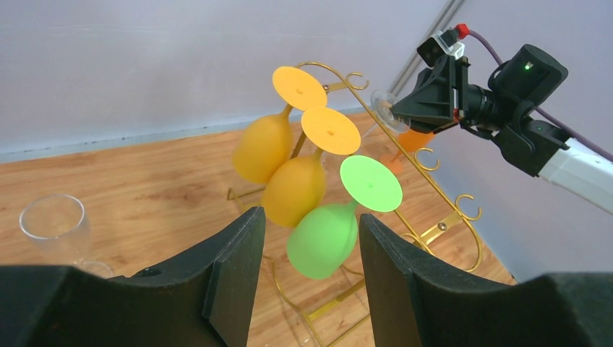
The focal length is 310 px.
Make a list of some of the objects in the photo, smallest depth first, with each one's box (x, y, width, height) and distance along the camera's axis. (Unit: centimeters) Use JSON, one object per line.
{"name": "clear wine glass", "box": [20, 194, 93, 84], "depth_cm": 36.5}
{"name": "yellow wine glass", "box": [262, 107, 99, 121], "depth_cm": 40.8}
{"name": "yellow wine glass", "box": [232, 67, 95, 117], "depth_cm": 43.0}

